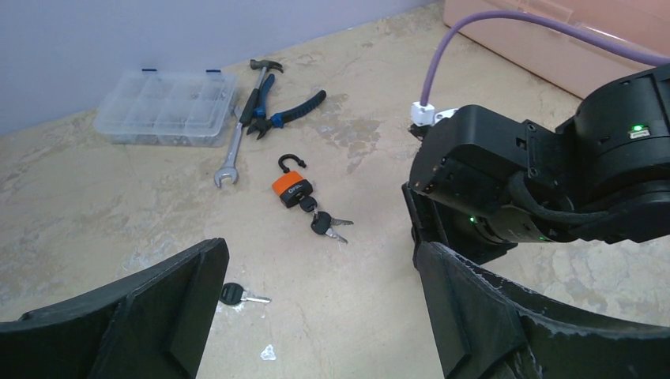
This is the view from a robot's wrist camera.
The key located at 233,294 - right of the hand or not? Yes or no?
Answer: no
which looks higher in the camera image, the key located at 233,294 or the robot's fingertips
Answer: The robot's fingertips are higher in the camera image.
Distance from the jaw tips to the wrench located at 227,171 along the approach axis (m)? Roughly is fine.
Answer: Looks like 0.28 metres.
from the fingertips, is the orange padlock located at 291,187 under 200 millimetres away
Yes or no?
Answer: no
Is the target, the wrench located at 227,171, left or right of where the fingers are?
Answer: Left, no doubt.
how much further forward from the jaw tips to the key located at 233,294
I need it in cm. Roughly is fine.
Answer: Around 10 centimetres forward.
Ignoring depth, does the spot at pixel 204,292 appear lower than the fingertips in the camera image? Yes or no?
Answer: Yes.
